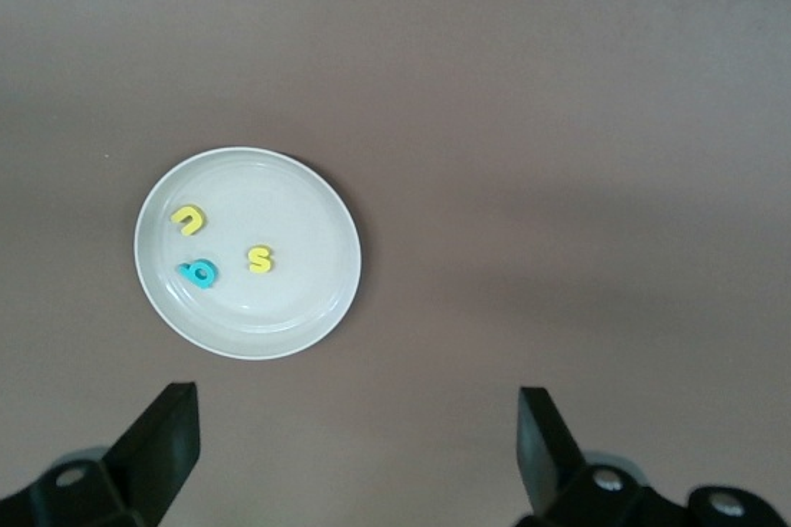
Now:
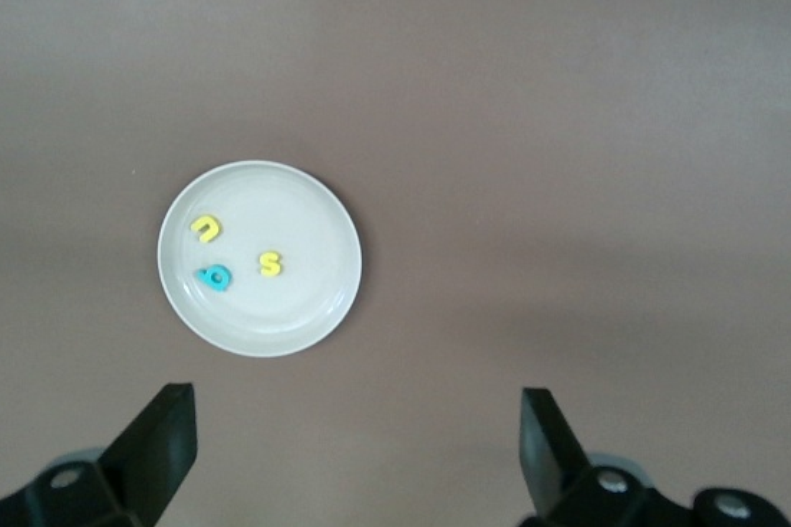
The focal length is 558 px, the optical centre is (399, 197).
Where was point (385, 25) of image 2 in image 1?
out of view
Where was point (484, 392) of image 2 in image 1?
[492, 398]
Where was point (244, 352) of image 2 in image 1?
[232, 354]
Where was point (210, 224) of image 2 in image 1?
[193, 216]
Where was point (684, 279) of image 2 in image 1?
[716, 283]
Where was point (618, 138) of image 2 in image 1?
[652, 127]
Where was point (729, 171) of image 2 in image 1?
[776, 166]
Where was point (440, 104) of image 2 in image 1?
[452, 84]
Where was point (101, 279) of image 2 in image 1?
[74, 272]
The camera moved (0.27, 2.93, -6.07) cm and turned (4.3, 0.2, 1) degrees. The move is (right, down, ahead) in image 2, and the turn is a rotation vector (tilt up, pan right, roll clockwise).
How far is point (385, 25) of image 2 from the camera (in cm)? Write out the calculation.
Match in image 1: out of view, so can't triangulate
Depth ~ 52.9 cm
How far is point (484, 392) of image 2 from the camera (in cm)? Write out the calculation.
Match in image 1: (492, 398)
Lens distortion: small
With the camera's turn undone = (492, 398) rotated by (-4.3, -0.2, -1) degrees = (497, 445)
Disparity in y = 445 - 392 = 53 px
Pixels from centre = 445 - 197 = 248 px
Depth = (focal length * move down - pixels from centre * move ahead) / disparity = (558 * 2.93 - 248 * (-6.07)) / 53 = (1634.94 - (-1505.36)) / 53 = 3140.3 / 53 = 59.3 cm
